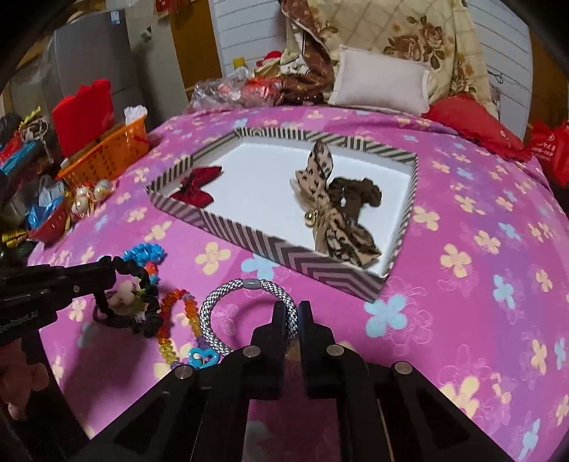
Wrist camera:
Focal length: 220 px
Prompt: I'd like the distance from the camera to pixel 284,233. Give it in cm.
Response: 21.8 cm.

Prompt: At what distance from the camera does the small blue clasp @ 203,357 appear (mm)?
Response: 137 mm.

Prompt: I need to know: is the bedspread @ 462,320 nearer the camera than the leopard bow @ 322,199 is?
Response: Yes.

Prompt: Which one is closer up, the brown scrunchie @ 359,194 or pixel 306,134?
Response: The brown scrunchie @ 359,194.

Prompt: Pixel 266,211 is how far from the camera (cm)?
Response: 24.4 cm.

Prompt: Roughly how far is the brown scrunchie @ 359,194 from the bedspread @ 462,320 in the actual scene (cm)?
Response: 15.9 cm.

